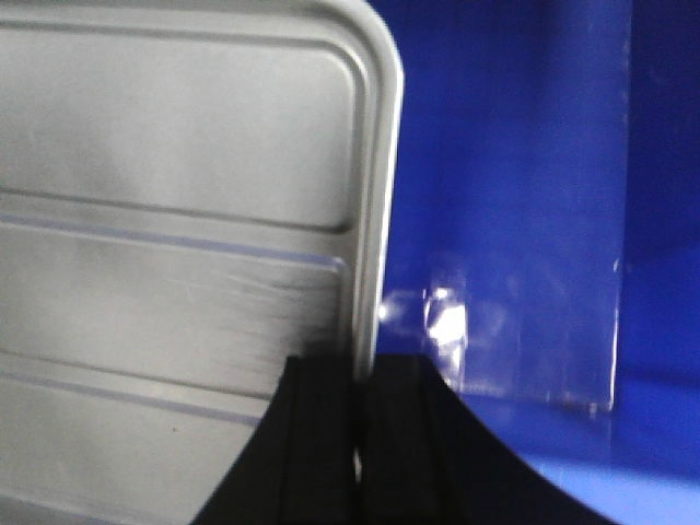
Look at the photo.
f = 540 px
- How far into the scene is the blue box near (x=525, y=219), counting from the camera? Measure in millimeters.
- 332 millimeters
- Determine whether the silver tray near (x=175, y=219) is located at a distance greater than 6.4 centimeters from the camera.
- Yes
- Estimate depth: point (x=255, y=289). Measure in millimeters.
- 123 millimeters
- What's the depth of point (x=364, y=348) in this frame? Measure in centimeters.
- 11.1 centimeters
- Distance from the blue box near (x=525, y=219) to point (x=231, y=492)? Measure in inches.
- 11.5 inches
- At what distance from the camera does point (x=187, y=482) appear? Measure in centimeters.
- 13.5 centimeters
